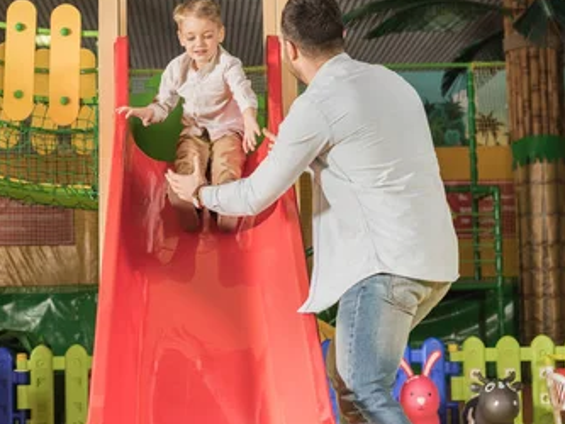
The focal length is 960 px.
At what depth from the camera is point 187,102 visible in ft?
12.7

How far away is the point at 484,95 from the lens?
32.0ft

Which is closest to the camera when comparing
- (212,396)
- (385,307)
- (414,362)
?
(385,307)

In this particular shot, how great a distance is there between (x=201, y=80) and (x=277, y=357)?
134 centimetres

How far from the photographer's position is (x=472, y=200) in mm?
8164

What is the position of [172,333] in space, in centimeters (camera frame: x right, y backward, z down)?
(-37, -316, 40)

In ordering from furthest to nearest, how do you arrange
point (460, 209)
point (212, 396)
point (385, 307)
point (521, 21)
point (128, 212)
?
point (460, 209)
point (521, 21)
point (128, 212)
point (212, 396)
point (385, 307)

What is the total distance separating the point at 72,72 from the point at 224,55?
81 centimetres

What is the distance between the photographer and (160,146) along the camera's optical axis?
395 centimetres

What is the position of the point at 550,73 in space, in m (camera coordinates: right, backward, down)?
(2.14, -7.90, -1.11)

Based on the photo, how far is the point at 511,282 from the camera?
28.5ft

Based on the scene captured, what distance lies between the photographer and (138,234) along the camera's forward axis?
352cm

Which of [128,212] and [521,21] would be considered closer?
[128,212]

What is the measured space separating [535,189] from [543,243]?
0.44 meters

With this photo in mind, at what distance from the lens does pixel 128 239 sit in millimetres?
3455

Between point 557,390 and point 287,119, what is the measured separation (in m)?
3.91

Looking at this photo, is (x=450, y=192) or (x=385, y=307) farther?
(x=450, y=192)

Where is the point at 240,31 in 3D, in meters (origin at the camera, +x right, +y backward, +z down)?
(-0.51, -11.50, -2.16)

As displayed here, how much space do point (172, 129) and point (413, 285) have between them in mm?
1799

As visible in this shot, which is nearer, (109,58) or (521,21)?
(109,58)

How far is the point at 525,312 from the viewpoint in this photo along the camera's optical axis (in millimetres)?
7799

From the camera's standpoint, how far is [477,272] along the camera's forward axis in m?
8.25

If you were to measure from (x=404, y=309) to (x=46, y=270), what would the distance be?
6.98 metres
